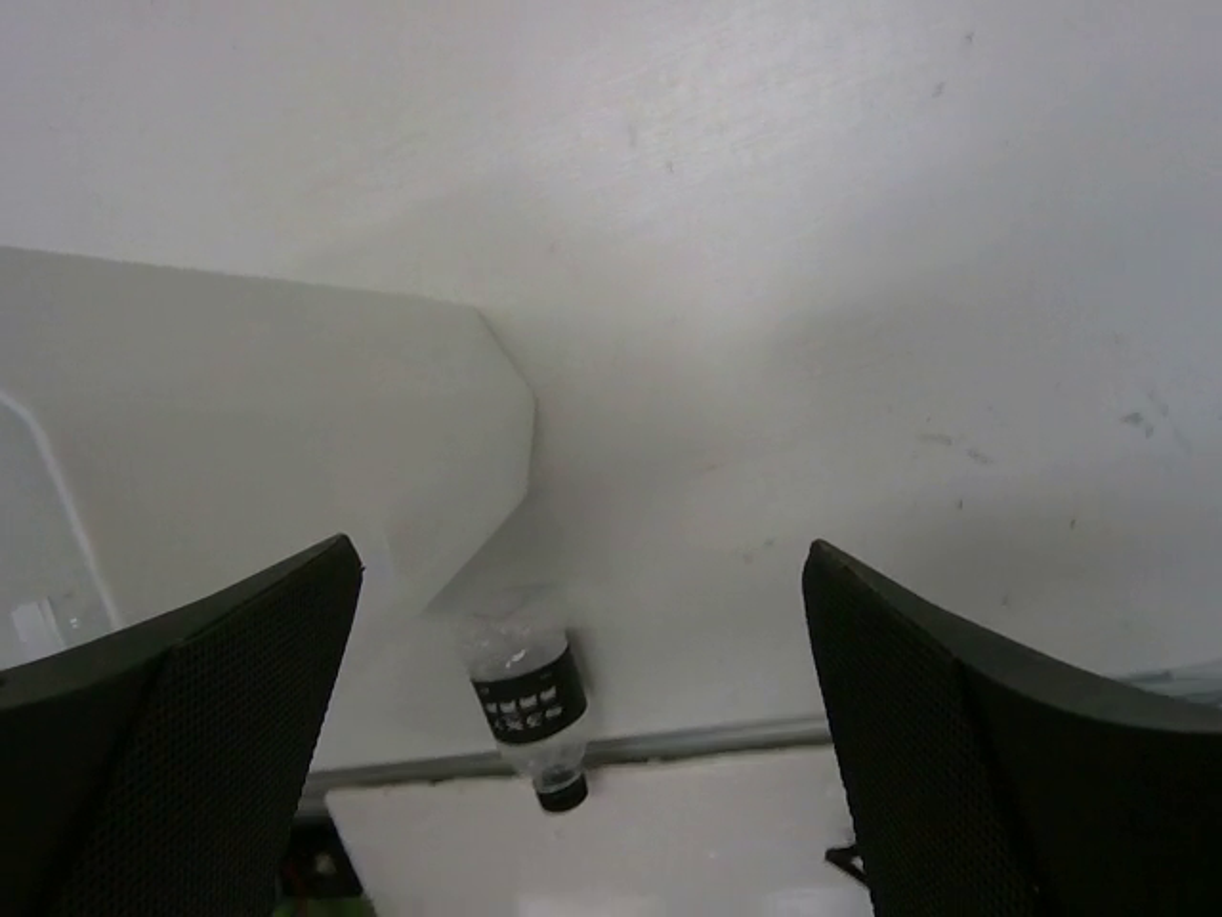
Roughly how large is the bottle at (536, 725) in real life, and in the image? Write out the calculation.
True span: about 13.8 cm
Edge pixels: (501, 593), (560, 811)
Apparent span = sqrt((560 - 501)^2 + (811 - 593)^2) = 226 px
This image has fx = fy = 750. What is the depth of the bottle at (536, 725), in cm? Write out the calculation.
Depth = focal length * true span / apparent span = 750 * 13.8 / 226 = 45.8 cm
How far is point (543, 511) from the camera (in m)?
0.451
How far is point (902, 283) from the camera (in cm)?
35.8
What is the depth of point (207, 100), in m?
0.450
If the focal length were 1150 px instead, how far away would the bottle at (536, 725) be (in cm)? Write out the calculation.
Depth = focal length * true span / apparent span = 1150 * 13.8 / 226 = 70.2 cm
